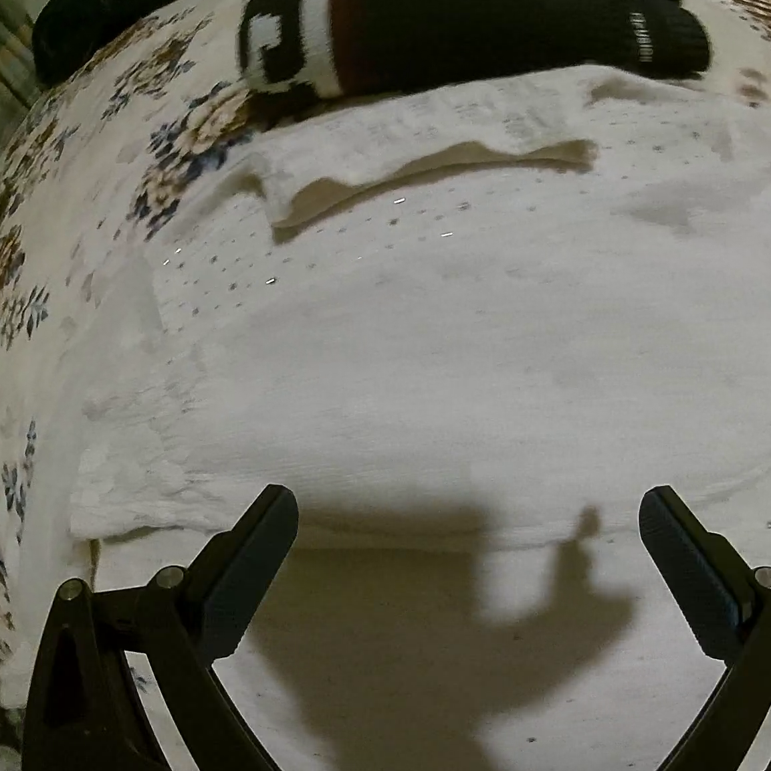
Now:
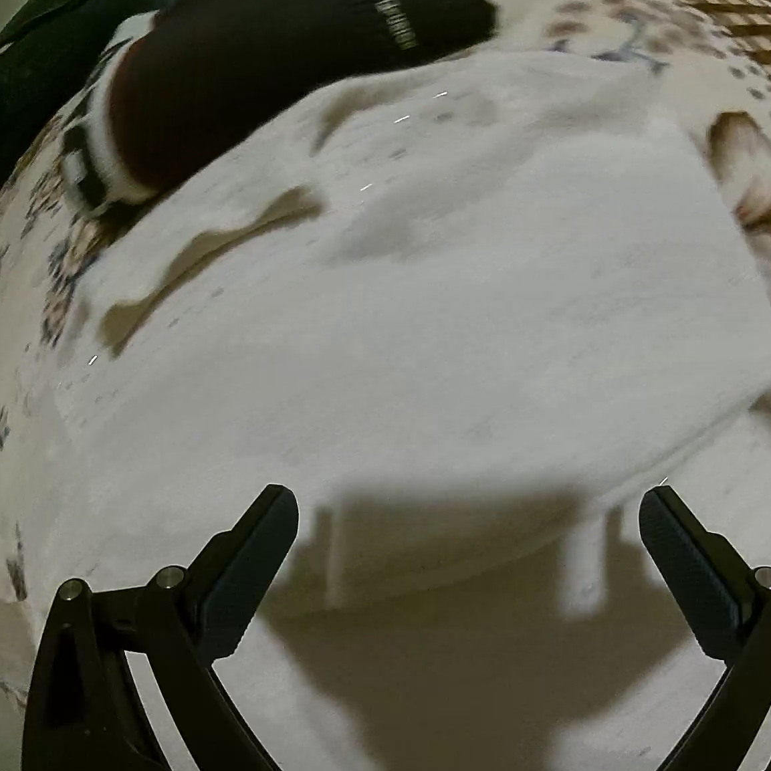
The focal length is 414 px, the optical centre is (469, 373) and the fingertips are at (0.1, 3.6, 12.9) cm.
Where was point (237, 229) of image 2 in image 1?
[505, 153]
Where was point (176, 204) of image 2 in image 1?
[416, 107]
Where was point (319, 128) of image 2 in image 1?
[588, 97]
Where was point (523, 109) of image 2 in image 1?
[754, 154]
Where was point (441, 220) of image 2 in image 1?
[707, 215]
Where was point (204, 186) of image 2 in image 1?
[458, 101]
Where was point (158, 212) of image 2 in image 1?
[385, 108]
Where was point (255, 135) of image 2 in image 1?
[524, 78]
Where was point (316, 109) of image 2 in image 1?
[591, 81]
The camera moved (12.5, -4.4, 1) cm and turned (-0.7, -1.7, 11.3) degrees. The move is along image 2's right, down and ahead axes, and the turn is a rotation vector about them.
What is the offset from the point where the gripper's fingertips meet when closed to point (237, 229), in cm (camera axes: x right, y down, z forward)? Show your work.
In image 1: (505, 153)
Lens distortion: too large to triangulate
Depth by eye ~ 18.5 cm
Right of the camera ~ -12.3 cm
Down from the camera ~ -7.6 cm
Offset = (right, down, depth) - fingertips = (-12.3, -7.6, 18.5) - (0.1, 3.6, 12.9) = (-12.4, -11.2, 5.6) cm
Between the fingers? no
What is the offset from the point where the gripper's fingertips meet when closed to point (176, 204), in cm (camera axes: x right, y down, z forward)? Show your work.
In image 1: (416, 107)
Lens distortion: too large to triangulate
Depth by eye ~ 19.0 cm
Right of the camera ~ -17.9 cm
Down from the camera ~ -10.3 cm
Offset = (right, down, depth) - fingertips = (-17.9, -10.3, 19.0) - (0.1, 3.6, 12.9) = (-18.0, -13.9, 6.1) cm
Between the fingers? no
